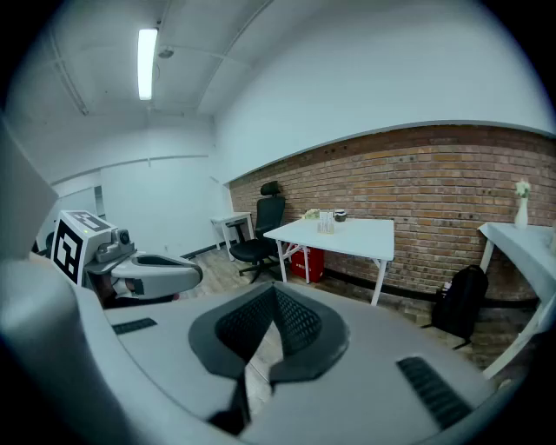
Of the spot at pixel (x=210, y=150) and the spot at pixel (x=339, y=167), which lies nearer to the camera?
The spot at pixel (x=339, y=167).
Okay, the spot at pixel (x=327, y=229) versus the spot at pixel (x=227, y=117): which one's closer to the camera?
The spot at pixel (x=327, y=229).
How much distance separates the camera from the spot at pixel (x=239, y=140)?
6.3 ft.
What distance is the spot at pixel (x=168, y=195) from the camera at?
7.0 ft.
